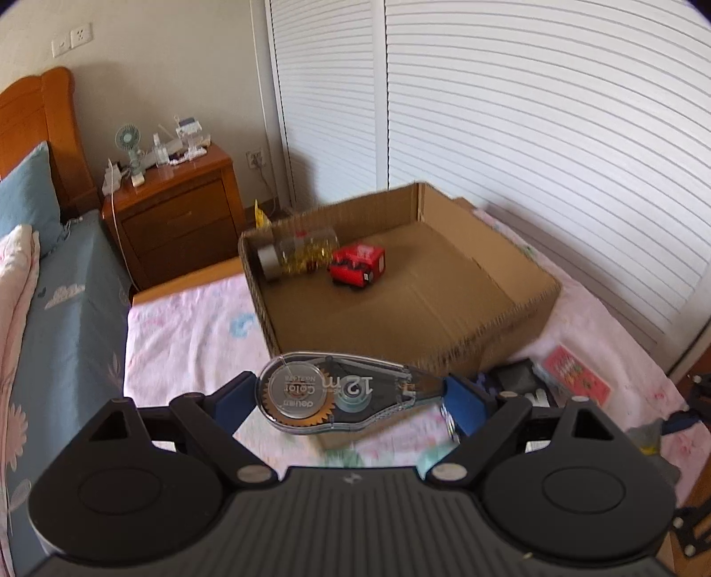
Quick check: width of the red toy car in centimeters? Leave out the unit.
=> 6.1
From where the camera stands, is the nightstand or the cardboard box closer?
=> cardboard box
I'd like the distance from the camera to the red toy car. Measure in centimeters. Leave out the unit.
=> 35.2
